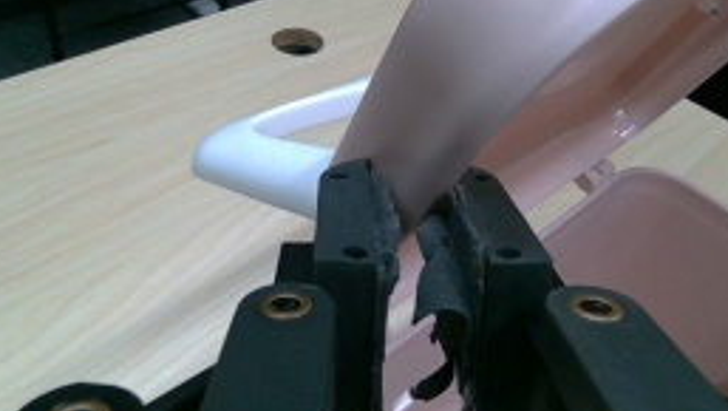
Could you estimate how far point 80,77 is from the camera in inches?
19.41

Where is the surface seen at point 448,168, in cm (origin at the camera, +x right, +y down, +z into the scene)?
(1.3, -0.6, 9.3)

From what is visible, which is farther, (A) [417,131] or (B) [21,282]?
(B) [21,282]

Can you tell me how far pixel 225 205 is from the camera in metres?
0.416

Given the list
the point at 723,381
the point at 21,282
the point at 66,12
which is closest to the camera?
the point at 723,381

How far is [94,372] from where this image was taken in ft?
1.054

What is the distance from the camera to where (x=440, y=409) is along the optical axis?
333mm

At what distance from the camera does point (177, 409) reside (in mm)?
65

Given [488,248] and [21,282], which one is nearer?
[488,248]

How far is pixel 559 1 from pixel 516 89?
0.041 feet

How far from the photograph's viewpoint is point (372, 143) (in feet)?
0.330

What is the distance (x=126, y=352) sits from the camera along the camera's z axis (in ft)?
1.087

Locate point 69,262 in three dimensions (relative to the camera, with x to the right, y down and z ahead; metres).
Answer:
(-0.178, 0.034, 0.366)

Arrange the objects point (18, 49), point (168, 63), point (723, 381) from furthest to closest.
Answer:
1. point (18, 49)
2. point (168, 63)
3. point (723, 381)

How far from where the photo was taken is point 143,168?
43.0cm

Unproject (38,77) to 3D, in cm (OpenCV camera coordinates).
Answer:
(-26.5, -10.4, 48.7)

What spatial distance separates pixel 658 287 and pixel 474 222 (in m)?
0.273

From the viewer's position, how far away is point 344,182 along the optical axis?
0.314ft

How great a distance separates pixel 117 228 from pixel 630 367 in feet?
1.238

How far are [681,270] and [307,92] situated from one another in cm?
32.2

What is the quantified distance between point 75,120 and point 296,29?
22.9cm

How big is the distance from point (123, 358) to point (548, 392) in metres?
0.303

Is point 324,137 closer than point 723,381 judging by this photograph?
No
